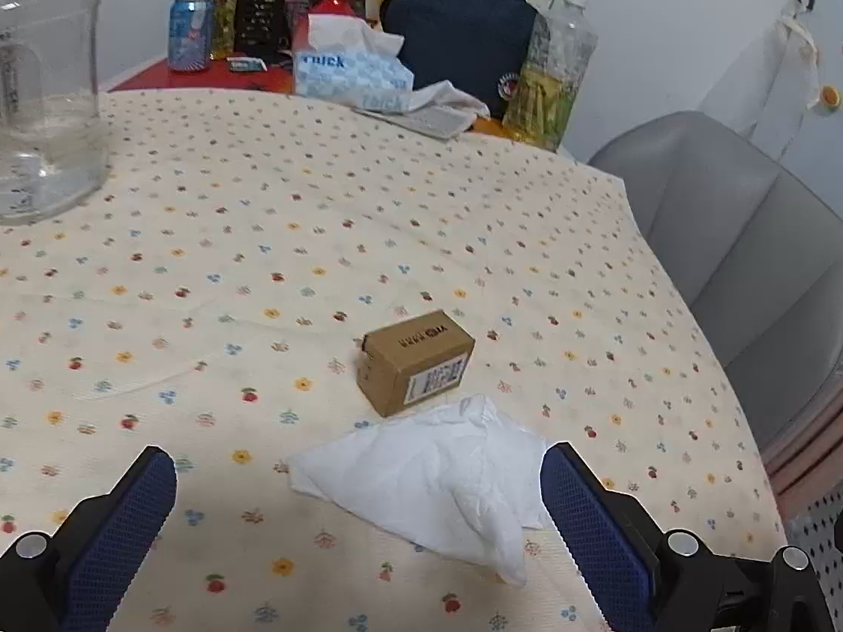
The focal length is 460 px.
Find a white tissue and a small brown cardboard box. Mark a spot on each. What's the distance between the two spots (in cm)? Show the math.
White tissue: at (449, 478), depth ≈ 17.5 cm
Small brown cardboard box: at (416, 359), depth ≈ 19.3 cm
Offset in the image plane ≈ 4.8 cm
Depth offset = 19.3 − 17.5 = 1.8 cm
Distance = √(offset in the image plane² + depth offset²) = √(4.8² + 1.8²) = 5.1 cm
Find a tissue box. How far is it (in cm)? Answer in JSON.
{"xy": [362, 79], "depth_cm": 47.8}
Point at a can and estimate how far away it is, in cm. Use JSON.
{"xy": [191, 15], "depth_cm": 50.0}
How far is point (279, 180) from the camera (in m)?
0.344
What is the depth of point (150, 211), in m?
0.294
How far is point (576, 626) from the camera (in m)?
0.143
